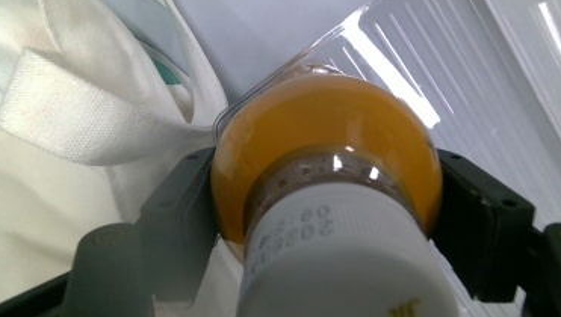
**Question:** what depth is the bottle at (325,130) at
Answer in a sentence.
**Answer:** The depth of the bottle at (325,130) is 7.4 cm.

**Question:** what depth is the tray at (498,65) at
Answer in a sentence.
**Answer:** The depth of the tray at (498,65) is 19.5 cm.

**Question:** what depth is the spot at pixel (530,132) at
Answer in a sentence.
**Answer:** The depth of the spot at pixel (530,132) is 20.6 cm.

